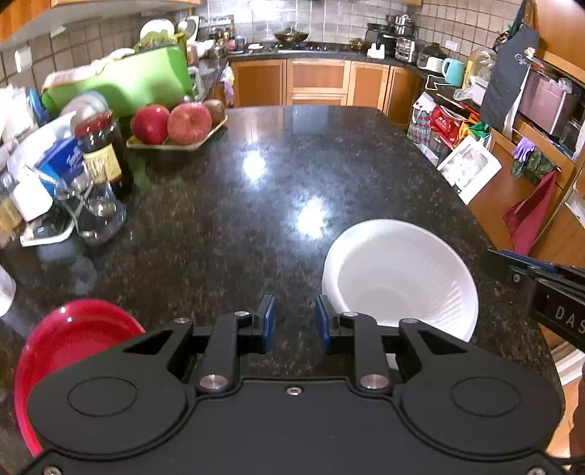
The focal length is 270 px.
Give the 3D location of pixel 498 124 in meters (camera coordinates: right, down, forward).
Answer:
(1.160, -0.645, 1.127)

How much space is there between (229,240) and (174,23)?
7.162ft

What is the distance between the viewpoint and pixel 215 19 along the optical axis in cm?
200.2

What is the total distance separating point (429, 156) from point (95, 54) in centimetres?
231.1

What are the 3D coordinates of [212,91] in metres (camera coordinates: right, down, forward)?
(-0.463, -0.818, 1.328)

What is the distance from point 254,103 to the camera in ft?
7.702

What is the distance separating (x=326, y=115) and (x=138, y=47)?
1.591m

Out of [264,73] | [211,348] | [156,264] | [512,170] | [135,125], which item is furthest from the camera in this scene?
[264,73]

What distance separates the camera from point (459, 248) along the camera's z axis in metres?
0.300

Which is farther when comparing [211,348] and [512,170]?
[512,170]

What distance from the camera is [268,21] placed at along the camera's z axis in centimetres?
218.0

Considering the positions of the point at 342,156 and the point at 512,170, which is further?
the point at 512,170

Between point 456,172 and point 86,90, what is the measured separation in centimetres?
171.1

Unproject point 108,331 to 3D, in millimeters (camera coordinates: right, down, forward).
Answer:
(-176, 89, 200)

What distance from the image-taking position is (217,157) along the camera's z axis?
42.5 cm

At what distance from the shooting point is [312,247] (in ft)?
0.974

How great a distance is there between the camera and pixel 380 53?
2.110 meters

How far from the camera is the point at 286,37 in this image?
210.0 centimetres

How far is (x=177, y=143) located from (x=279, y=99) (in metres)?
2.245

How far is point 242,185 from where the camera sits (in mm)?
372

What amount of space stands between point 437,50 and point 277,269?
251.3 centimetres

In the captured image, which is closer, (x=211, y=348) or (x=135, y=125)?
(x=211, y=348)

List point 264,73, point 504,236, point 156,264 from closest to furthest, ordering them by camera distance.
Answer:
point 156,264 → point 504,236 → point 264,73
